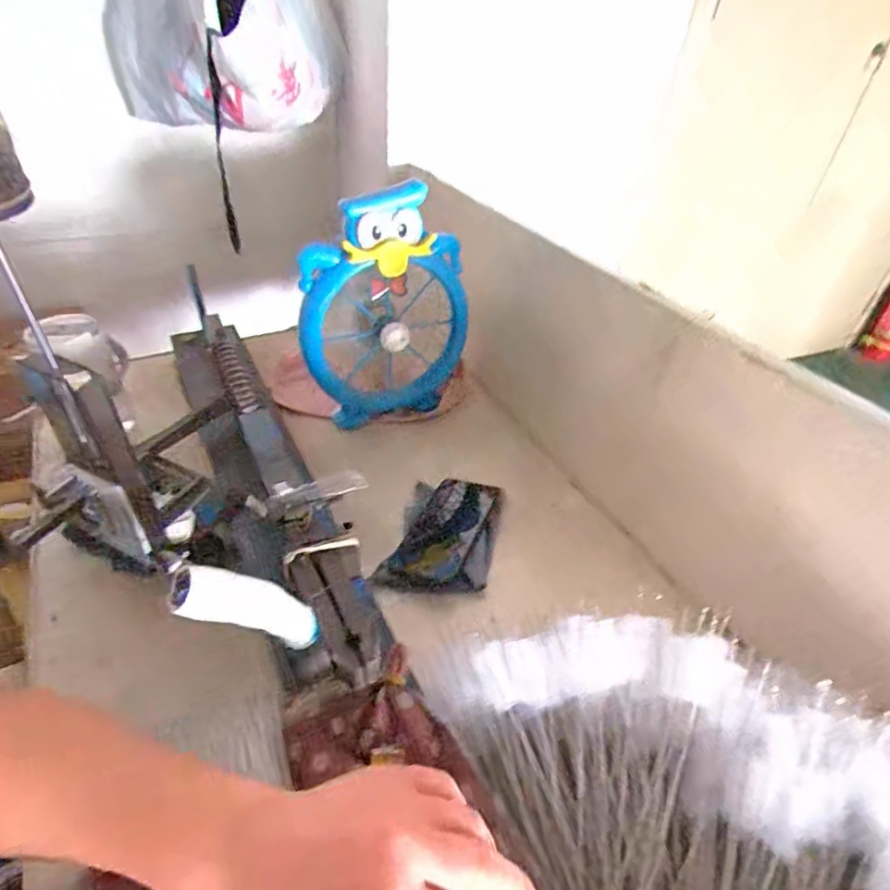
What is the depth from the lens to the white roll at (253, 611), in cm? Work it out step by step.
Edges: (170, 584), (318, 627)
Physical size across the view ≈ 8.7 cm
Size in pixels = √((318 - 170)² + (627 - 584)²) = 154 px
Focal length ≈ 550 px
Distance from the camera = focal length × physical size / size in pixels = 550 × 8.7 / 154 = 31.1 cm
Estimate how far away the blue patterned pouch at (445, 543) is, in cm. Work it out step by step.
Edges: (371, 574), (489, 574)
Physical size across the view ≈ 13.5 cm
Size in pixels = 489 - 371 = 118 px
Distance from the camera = focal length × physical size / size in pixels = 550 × 13.5 / 118 = 62.9 cm
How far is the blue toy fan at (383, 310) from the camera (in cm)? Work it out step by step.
Edges: (381, 189), (381, 417)
Physical size across the view ≈ 30.5 cm
Size in pixels = 417 - 189 = 228 px
Distance from the camera = focal length × physical size / size in pixels = 550 × 30.5 / 228 = 73.6 cm
